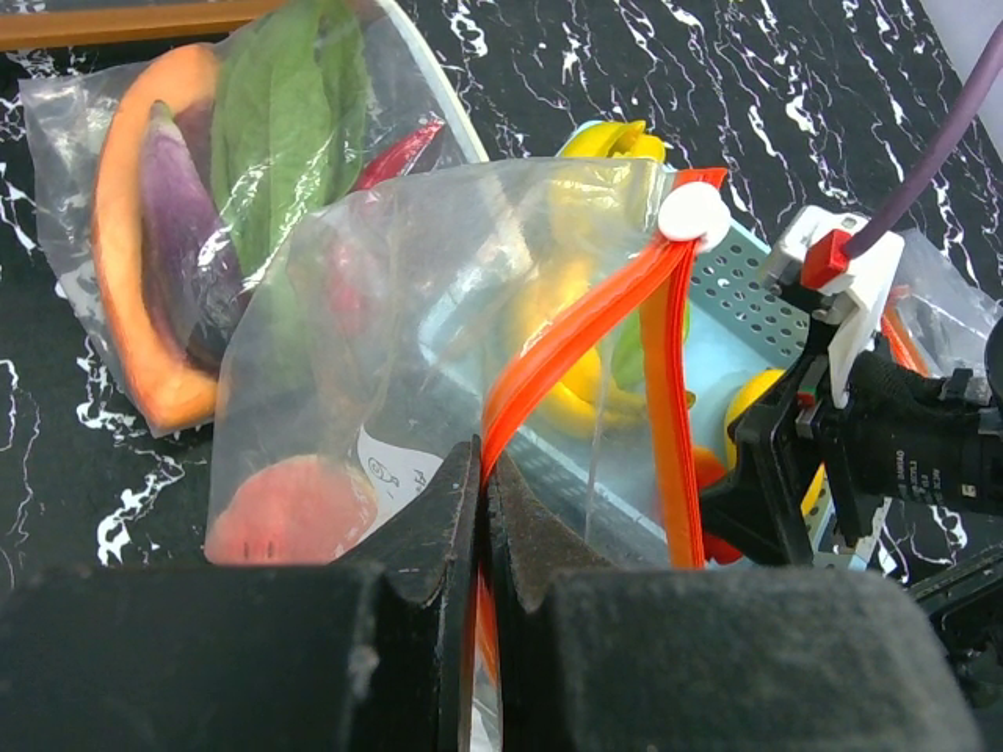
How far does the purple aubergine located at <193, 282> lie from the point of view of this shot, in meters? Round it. roughly 0.32m
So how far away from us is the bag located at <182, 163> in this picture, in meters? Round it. roughly 0.34m
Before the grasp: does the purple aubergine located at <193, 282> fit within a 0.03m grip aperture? no
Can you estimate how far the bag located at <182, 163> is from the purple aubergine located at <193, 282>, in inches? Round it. roughly 3in
